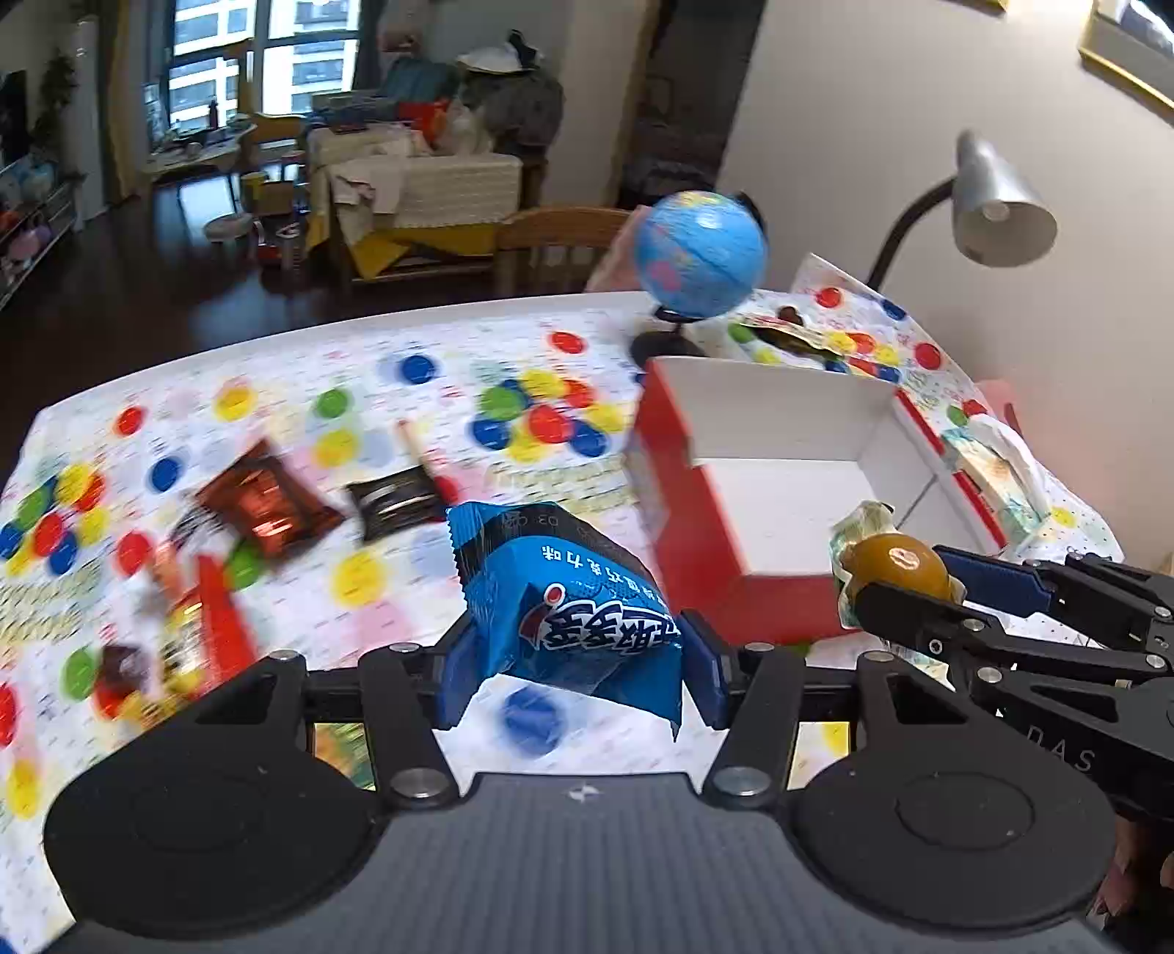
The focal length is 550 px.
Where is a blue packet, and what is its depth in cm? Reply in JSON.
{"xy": [569, 610], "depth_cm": 12.6}
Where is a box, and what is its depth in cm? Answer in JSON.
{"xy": [743, 459], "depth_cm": 53.0}
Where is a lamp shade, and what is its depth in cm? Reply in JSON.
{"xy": [1004, 227], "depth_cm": 45.4}
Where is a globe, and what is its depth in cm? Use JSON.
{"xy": [698, 246], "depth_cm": 48.0}
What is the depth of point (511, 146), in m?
1.807
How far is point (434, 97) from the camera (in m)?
2.298
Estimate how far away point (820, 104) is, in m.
0.854
